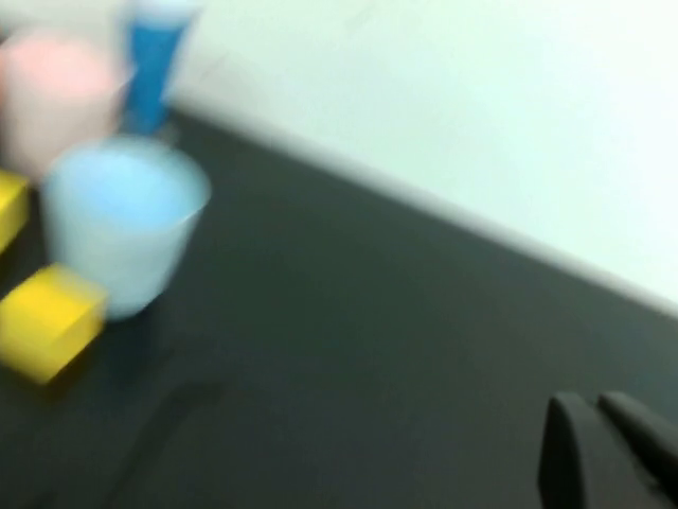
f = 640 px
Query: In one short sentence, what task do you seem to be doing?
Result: The task isn't clear, as my gripper is over a bare part of the dark surface, away from the objects on the left.
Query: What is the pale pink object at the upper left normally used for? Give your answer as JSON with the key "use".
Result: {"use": "holding drinks"}
Query: Estimate the distance from the camera to the pink cup at (53, 91). I need it in m. Format: JSON
Result: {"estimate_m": 0.42}
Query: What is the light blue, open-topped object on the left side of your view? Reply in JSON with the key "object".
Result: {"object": "cup"}
